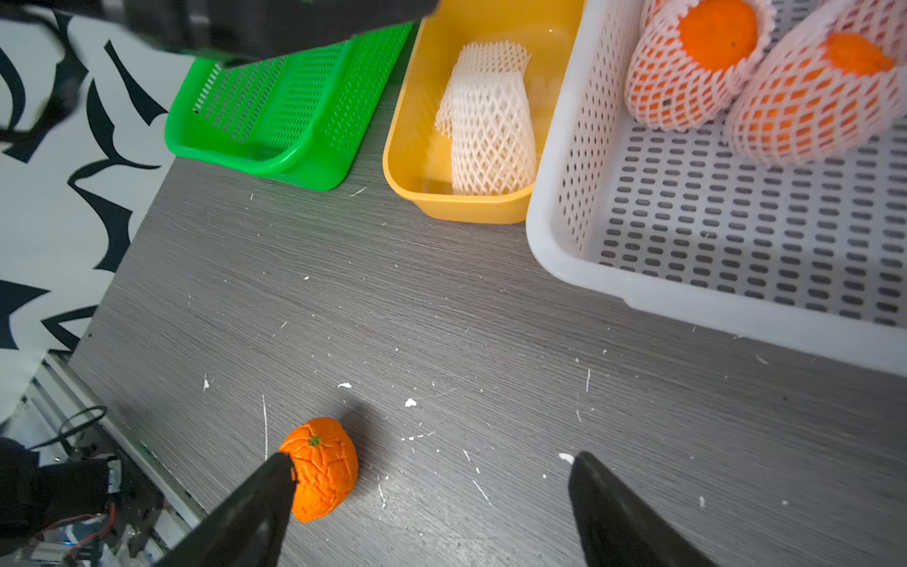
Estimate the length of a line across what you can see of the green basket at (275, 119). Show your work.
Real size: about 26.7 cm
Opposite edges: (165, 141), (376, 105)
Size in the image = sqrt((376 - 165)^2 + (141 - 105)^2) = 214 px
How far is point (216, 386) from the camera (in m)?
0.394
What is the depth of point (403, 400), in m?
0.299
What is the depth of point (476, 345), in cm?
28.8
